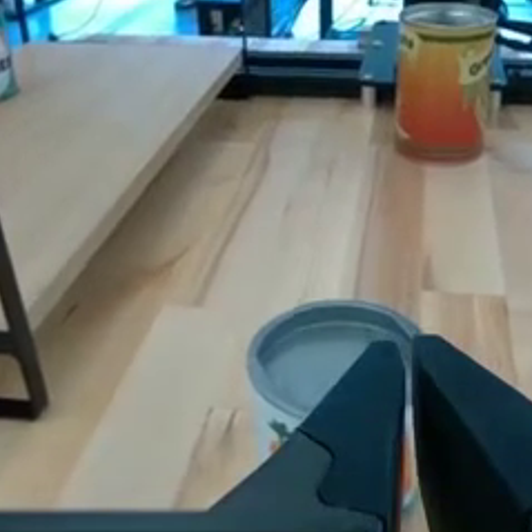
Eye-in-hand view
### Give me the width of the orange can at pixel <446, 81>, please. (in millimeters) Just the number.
66

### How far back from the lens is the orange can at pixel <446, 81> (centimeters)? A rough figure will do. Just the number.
49

